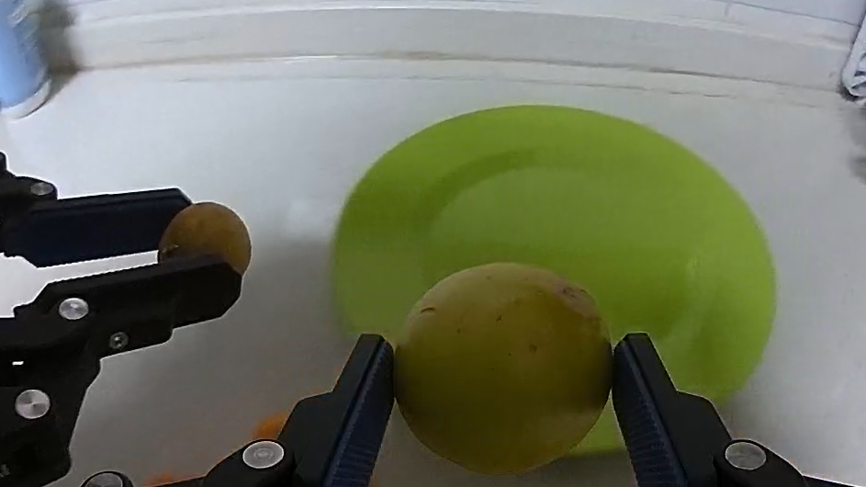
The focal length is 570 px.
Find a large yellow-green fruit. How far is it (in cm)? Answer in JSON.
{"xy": [502, 378], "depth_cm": 10.1}
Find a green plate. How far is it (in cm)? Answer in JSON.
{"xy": [588, 197], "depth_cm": 32.2}
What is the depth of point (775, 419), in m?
0.226
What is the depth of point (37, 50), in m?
0.361
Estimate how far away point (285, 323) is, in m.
0.253
